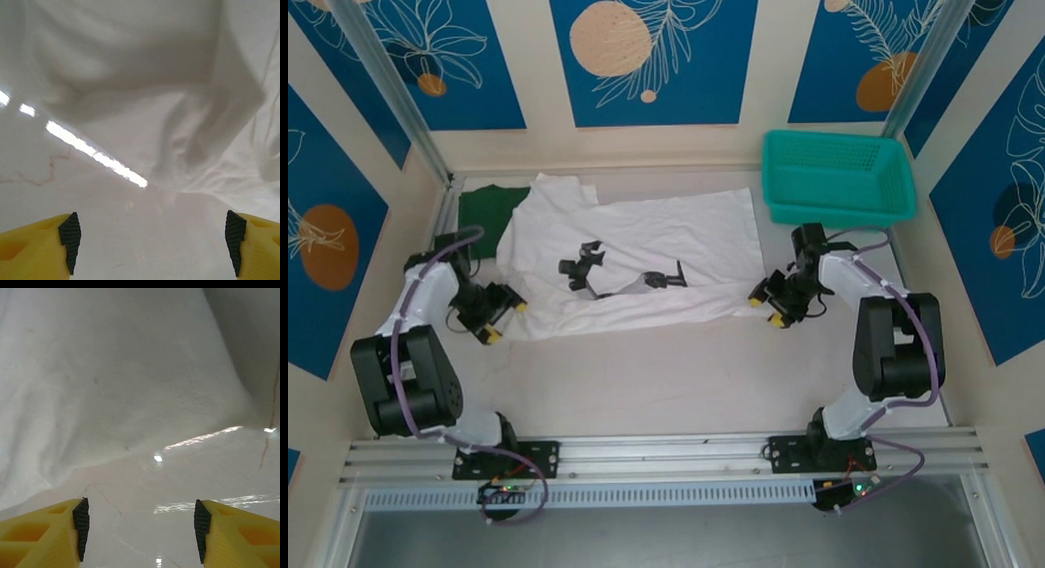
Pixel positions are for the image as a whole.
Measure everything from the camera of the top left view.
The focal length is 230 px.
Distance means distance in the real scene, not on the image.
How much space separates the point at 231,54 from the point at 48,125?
115 mm

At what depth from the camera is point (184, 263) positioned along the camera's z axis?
26.1 centimetres

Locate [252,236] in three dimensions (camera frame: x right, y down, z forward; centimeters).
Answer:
(3.5, 3.0, 6.9)

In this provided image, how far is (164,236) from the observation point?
0.728ft

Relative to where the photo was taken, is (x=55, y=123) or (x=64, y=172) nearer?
(x=55, y=123)

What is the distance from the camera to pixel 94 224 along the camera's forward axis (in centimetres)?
18.9

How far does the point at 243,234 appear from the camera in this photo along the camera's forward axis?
0.075 metres

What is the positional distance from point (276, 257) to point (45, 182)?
0.139m

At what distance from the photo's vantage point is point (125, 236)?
0.682ft

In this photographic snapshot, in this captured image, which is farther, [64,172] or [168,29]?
[64,172]

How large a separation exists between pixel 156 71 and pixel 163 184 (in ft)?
0.296

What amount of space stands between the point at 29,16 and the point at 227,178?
177 mm

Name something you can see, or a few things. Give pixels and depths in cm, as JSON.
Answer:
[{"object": "cloth", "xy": [206, 116], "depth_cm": 15.4}]

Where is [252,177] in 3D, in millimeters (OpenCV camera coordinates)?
(101, 34, 200)

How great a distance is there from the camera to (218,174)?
189 millimetres

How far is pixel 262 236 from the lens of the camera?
0.067m

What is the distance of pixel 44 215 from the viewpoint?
0.563ft

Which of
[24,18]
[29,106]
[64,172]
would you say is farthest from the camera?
[64,172]
